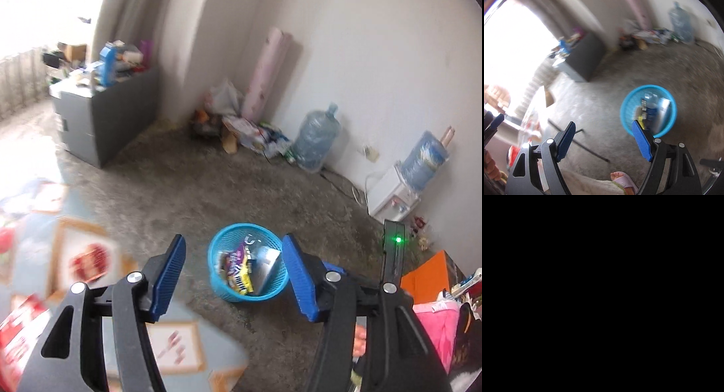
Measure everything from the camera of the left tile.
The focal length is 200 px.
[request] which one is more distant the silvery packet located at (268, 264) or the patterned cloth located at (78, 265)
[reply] The silvery packet.
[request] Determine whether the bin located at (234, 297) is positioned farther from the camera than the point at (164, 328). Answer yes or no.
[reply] Yes.
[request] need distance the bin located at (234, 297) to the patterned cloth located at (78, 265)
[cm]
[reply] Approx. 45.2 cm.
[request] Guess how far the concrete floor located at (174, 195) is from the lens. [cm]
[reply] Approx. 91.3 cm.
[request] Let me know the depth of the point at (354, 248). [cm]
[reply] Approx. 103.4 cm.
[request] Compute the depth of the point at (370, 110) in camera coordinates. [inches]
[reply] Approx. 45.6 in.
